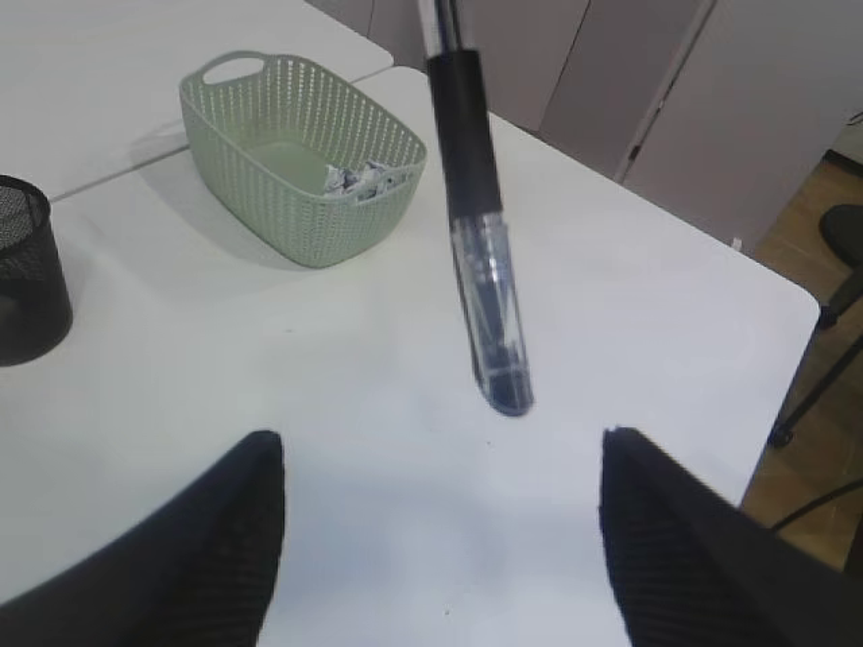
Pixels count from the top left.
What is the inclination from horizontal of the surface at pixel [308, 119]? 78°
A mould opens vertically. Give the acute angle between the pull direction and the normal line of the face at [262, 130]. 73°
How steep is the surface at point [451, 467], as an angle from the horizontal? 0°
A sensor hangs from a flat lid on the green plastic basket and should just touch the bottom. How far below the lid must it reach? 88 millimeters
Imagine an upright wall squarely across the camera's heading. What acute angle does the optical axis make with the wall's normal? 46°
